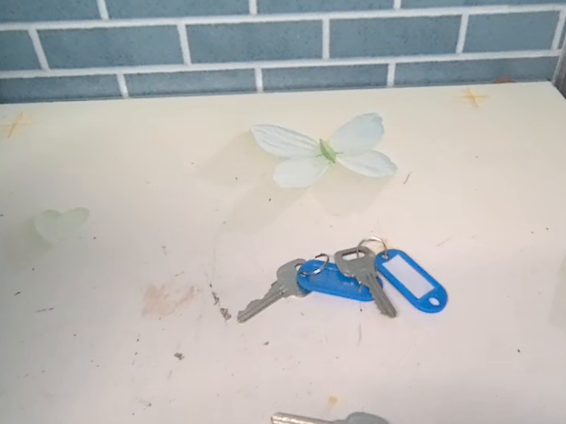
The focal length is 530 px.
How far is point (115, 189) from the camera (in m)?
0.373
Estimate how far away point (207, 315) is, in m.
0.292
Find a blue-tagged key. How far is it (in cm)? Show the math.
Location: (402, 272)
Edge pixels: (379, 253), (442, 308)
Span in pixels = √((442 - 379)² + (308 - 253)²) = 84 px
Real span ≈ 4.8 cm
Distance from the camera = focal length · real span / span in pixels = 530 · 4.8 / 84 = 30.3 cm
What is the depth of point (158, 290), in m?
0.305
